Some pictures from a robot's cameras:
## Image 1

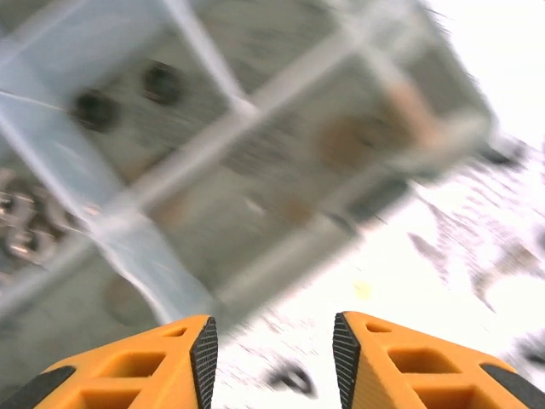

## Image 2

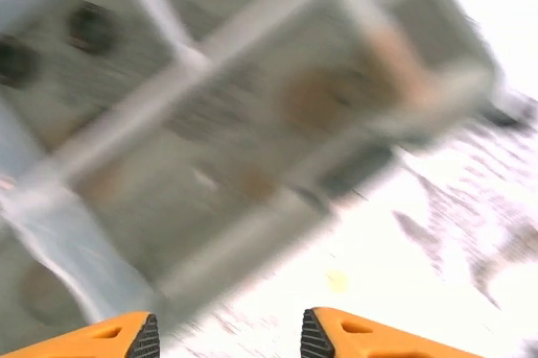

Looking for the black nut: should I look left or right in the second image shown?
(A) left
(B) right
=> (A)
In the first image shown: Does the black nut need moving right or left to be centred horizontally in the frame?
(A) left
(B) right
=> (B)
